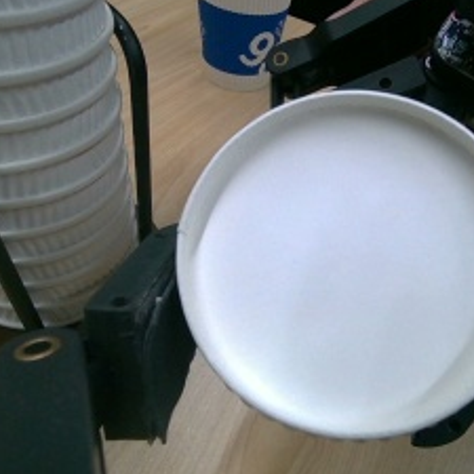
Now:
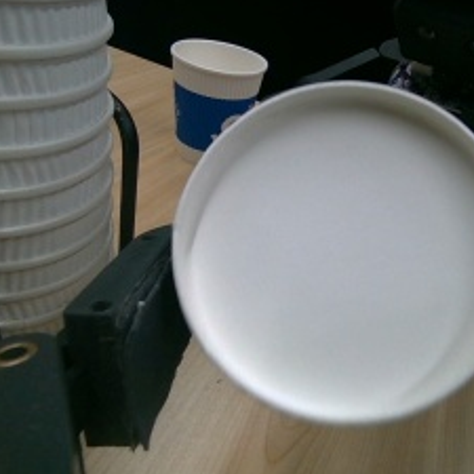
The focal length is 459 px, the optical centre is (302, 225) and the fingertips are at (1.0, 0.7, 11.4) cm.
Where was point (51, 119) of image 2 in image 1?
[36, 39]
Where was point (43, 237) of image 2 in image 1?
[46, 172]
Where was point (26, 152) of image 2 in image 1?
[12, 79]
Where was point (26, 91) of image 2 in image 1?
out of view
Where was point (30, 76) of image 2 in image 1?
out of view
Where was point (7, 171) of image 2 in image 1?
out of view
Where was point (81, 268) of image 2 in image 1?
[93, 204]
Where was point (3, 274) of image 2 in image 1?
[10, 211]
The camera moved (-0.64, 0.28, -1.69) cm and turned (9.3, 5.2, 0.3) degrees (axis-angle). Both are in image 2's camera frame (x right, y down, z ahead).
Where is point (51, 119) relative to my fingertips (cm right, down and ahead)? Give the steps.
Match in image 1: (36, 39)
Lens distortion: small
Corrected for the turn = (36, 39) rotated by (-9.3, -5.2, -0.3) degrees = (-8, 115)
Parallax in x = -8 - 51 = -59 px
Pixels from centre = -8 - 302 = -310 px
Depth = (focal length × move right - pixels from centre × move ahead) / parallax = (459 × (-0.64) - (-310) × (-1.69)) / (-59) = (-293.76 - 523.9) / (-59) = -817.66 / (-59) = 13.9 cm
Right of the camera = (x - centre x) × depth / focal length = (51 - 302) × 13.9 / 459 = -7.6 cm
Down from the camera = (y - centre y) × depth / focal length = (119 - 225) × 13.9 / 459 = -3.2 cm
From the fingertips = (right, down, depth) - fingertips = (-7.6, -3.2, 13.9) - (1.0, 0.7, 11.4) = (-8.6, -3.9, 2.5) cm
Between the fingers? no
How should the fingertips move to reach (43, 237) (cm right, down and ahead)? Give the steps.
Match in image 1: (46, 172)
Lens distortion: small
Corrected for the turn = (46, 172) rotated by (-9.3, -5.2, -0.3) degrees = (-10, 247)
Parallax in x = -10 - 43 = -53 px
Pixels from centre = -10 - 302 = -312 px
Depth = (focal length × move right - pixels from centre × move ahead) / parallax = (459 × (-0.64) - (-312) × (-1.69)) / (-53) = (-293.76 - 527.28) / (-53) = -821.04 / (-53) = 15.5 cm
Right of the camera = (x - centre x) × depth / focal length = (43 - 302) × 15.5 / 459 = -8.7 cm
Down from the camera = (y - centre y) × depth / focal length = (237 - 225) × 15.5 / 459 = 0.4 cm
From the fingertips = (right, down, depth) - fingertips = (-8.7, 0.4, 15.5) - (1.0, 0.7, 11.4) = (-9.7, -0.3, 4.1) cm
Between the fingers? no
